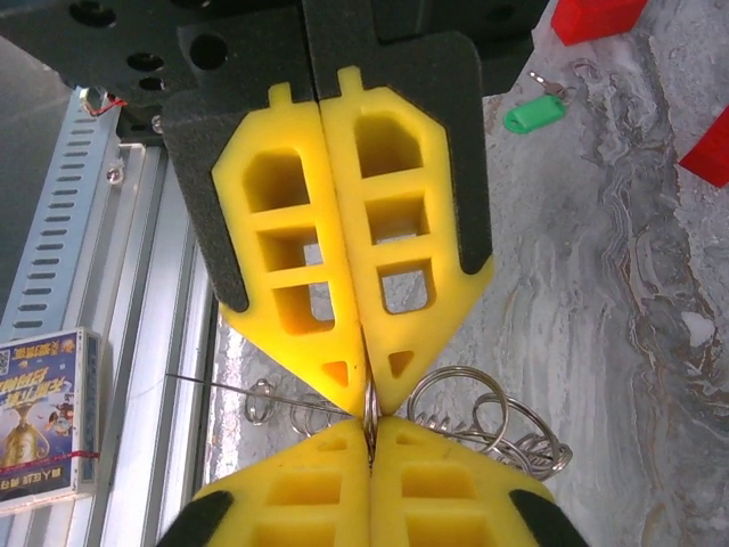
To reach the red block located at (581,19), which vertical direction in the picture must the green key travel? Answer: up
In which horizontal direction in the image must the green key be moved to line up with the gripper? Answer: left
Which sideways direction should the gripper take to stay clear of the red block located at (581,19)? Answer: left
